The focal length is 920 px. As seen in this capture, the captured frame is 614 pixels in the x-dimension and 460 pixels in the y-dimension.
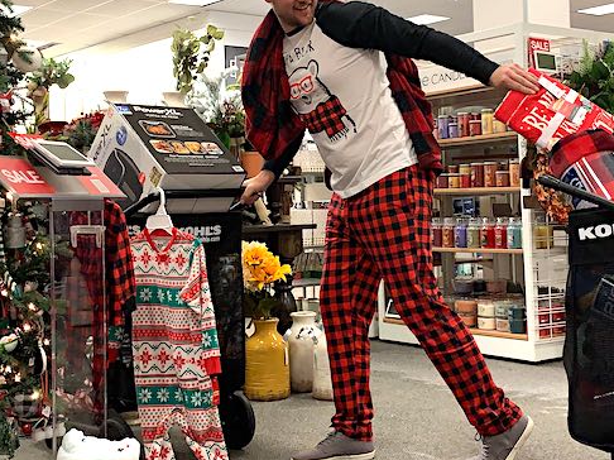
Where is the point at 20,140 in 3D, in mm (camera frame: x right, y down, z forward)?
(-759, -238, 2423)

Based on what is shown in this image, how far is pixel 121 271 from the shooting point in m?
2.72

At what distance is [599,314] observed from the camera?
2.32 m

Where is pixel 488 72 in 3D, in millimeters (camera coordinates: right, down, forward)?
(523, -455, 2617)

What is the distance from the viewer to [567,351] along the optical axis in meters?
2.40

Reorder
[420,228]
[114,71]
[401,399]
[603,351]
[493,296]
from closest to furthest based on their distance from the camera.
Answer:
[603,351], [420,228], [401,399], [493,296], [114,71]

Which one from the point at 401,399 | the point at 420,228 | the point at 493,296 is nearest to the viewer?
the point at 420,228

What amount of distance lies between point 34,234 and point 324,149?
1015 mm

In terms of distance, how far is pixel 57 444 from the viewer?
2.42 meters

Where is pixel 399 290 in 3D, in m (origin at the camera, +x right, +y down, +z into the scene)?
(0.29, 0.18, 2.85)

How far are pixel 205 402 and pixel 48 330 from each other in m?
0.65

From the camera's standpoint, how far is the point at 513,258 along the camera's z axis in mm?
5752

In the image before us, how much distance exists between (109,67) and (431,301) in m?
12.0

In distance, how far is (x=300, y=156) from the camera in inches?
266

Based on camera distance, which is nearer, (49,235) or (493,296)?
(49,235)

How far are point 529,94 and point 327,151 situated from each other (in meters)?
0.76

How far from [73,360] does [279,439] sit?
116 cm

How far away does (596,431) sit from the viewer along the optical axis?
7.70 ft

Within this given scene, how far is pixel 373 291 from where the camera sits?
3068 mm

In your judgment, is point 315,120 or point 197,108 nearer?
point 315,120

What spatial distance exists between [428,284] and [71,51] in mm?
12169

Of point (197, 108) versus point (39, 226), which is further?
point (197, 108)

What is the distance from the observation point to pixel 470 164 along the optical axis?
5.64 m
